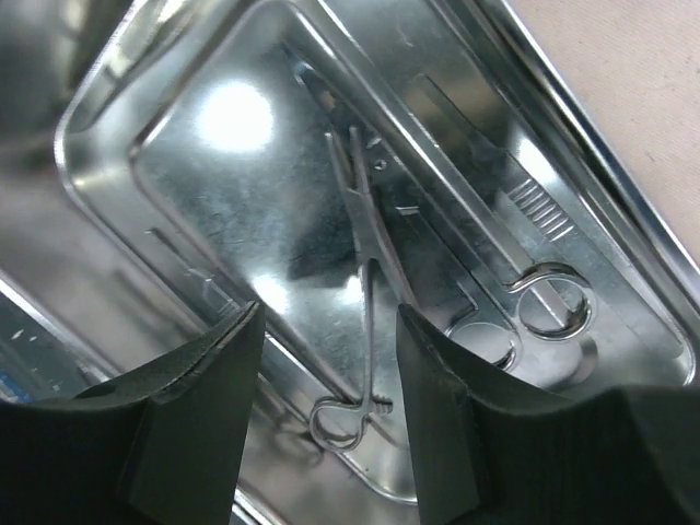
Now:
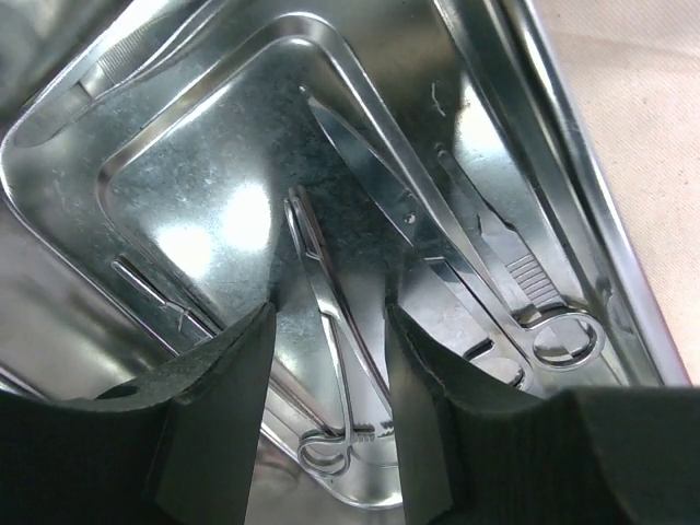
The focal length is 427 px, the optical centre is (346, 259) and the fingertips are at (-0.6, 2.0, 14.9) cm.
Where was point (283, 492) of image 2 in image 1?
[307, 466]
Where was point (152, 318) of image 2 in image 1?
[182, 287]
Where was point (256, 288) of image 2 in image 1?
[264, 245]
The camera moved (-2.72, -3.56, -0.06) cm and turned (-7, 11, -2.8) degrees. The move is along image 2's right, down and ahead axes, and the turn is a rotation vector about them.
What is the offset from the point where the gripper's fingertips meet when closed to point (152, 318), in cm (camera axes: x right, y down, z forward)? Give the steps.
In image 1: (182, 287)
Lens distortion: small
Corrected for the turn = (182, 287) rotated by (7, -11, 2.8) degrees = (79, 224)
Disparity in y = 224 - 318 = -94 px
Pixels from centre = 224 - 259 = -35 px
Depth = (focal length * move down - pixels from centre * move ahead) / disparity = (427 * (-3.56) - (-35) * (-0.06)) / (-94) = (-1520.12 - 2.1) / (-94) = -1522.22 / (-94) = 16.2 cm
Right of the camera = (x - centre x) * depth / focal length = (152 - 346) * 16.2 / 427 = -7.4 cm
Down from the camera = (y - centre y) * depth / focal length = (318 - 259) * 16.2 / 427 = 2.2 cm
From the fingertips = (right, down, depth) - fingertips = (-7.4, 2.2, 16.2) - (-0.6, 2.0, 14.9) = (-6.8, 0.2, 1.3) cm
If I closed now, would that point be between the fingertips? no
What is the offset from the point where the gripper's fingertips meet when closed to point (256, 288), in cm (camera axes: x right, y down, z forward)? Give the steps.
In image 1: (264, 245)
Lens distortion: small
Corrected for the turn = (264, 245) rotated by (7, -11, 2.8) degrees = (175, 183)
Disparity in y = 183 - 288 = -105 px
Pixels from centre = 183 - 259 = -76 px
Depth = (focal length * move down - pixels from centre * move ahead) / disparity = (427 * (-3.56) - (-76) * (-0.06)) / (-105) = (-1520.12 - 4.56) / (-105) = -1524.68 / (-105) = 14.5 cm
Right of the camera = (x - centre x) * depth / focal length = (256 - 346) * 14.5 / 427 = -3.1 cm
Down from the camera = (y - centre y) * depth / focal length = (288 - 259) * 14.5 / 427 = 1.0 cm
From the fingertips = (right, down, depth) - fingertips = (-3.1, 1.0, 14.5) - (-0.6, 2.0, 14.9) = (-2.5, -1.0, -0.4) cm
If I closed now, would that point be between the fingertips? maybe
